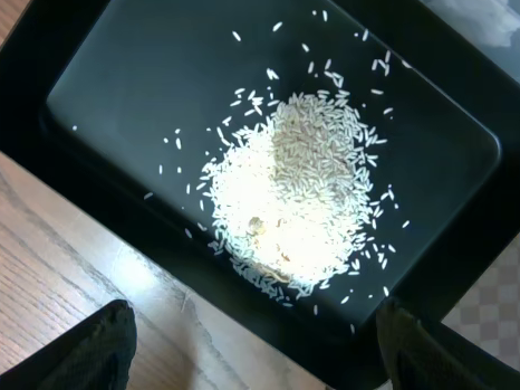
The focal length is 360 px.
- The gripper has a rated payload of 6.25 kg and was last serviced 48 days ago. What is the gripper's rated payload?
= 6.25 kg
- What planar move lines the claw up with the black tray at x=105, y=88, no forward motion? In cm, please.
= 9 left, 3 up
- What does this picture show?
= A heap of white, rice-like grains sits in a black tray, with loose grains scattered around it.
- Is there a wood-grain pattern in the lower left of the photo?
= Yes, the surface in the lower left has a wood-grain pattern.
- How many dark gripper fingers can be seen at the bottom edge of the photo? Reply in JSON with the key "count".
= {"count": 2}
